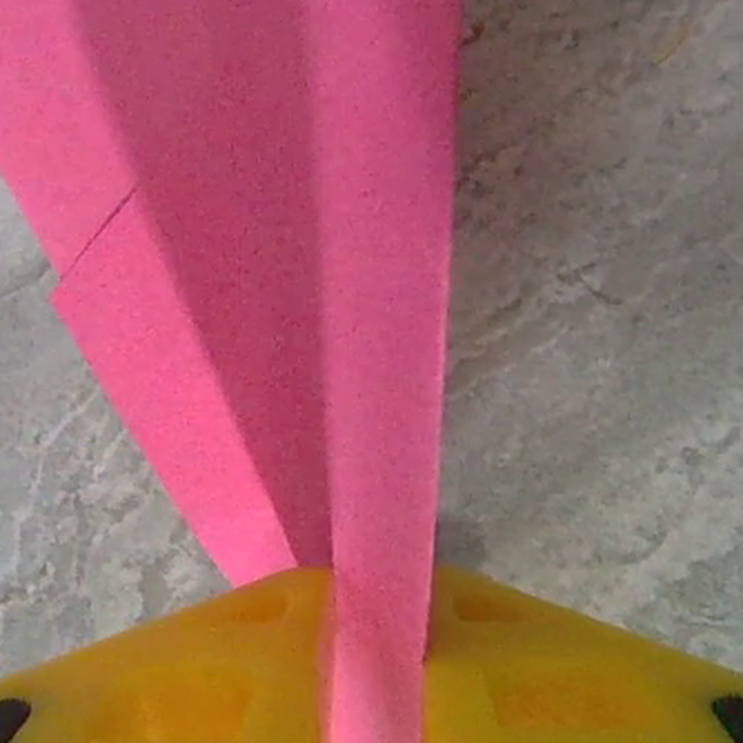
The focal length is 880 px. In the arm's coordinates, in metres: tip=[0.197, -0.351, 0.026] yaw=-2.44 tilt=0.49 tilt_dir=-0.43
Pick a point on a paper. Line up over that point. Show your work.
Paper: pixel (254, 154)
Where the gripper would land: (365, 616)
Gap right in the image ≈ -0.013 m
Gap up in the image ≈ 0.051 m
Image right, in the arm's axes = (cos(yaw), sin(yaw)) = (cos(-2.44), sin(-2.44)) = (-0.764, -0.645)
Image up, in the arm's axes = (-sin(yaw), cos(yaw)) = (0.645, -0.764)
Move = gap right × image right + gap up × image up = -0.013 × (-0.764, -0.645) + 0.051 × (0.645, -0.764) = (0.043, -0.031) m
Goal = tip + move = (0.197, -0.351) + (0.043, -0.031) = (0.240, -0.382) m
Length of the move = √(0.043² + (-0.031)²) = 0.053 m
Lined up before moving (within 0.02 m)? 0.053 ≥ 0.02, so no
